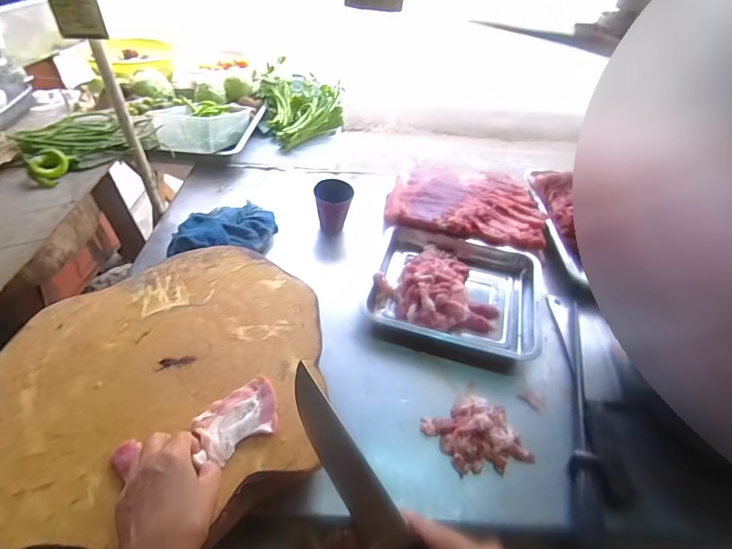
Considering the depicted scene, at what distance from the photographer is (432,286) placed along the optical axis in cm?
68.3

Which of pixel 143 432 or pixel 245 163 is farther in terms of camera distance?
pixel 245 163

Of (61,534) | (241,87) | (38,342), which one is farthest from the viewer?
(241,87)

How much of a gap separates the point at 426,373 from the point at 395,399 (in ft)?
0.223

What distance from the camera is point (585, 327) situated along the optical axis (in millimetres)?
739

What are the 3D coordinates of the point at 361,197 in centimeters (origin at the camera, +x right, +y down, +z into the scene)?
(-1.1, -18.8, 95.9)

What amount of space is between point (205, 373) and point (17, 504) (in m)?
0.202

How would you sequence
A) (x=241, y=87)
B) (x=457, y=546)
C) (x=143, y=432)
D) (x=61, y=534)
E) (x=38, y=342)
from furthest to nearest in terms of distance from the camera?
(x=241, y=87), (x=38, y=342), (x=143, y=432), (x=61, y=534), (x=457, y=546)

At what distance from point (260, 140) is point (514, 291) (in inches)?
30.48

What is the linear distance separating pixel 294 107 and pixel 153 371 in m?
0.863

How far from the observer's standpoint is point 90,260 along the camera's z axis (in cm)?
143.7

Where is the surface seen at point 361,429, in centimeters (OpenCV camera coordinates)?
(-0.6, 22.3, 56.6)

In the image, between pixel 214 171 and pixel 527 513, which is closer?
pixel 527 513

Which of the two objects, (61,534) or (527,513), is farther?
(527,513)

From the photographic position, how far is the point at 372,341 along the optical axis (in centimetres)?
65.1

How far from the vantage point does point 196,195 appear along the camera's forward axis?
886 millimetres

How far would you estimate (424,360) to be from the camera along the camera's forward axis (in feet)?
2.114

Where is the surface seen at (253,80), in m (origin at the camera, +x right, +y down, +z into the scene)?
(-0.333, -0.573, 1.161)

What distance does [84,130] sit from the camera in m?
0.736

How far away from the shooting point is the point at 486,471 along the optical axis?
533 mm

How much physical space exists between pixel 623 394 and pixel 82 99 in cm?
129.9

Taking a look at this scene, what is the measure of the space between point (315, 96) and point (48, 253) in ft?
2.551

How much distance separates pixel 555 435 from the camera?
1.927 feet
